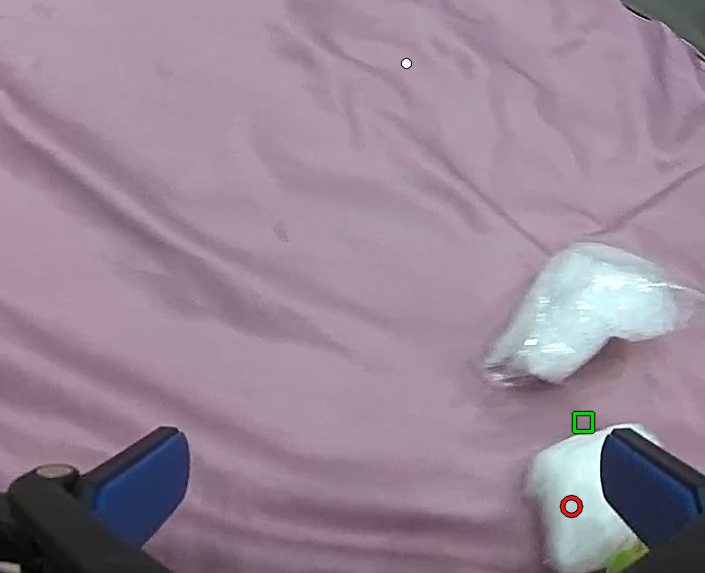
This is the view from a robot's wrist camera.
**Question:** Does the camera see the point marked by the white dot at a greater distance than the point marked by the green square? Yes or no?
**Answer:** yes

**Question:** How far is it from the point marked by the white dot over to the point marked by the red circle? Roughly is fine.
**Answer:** 22 centimetres

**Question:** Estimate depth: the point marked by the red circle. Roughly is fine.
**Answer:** 18 centimetres

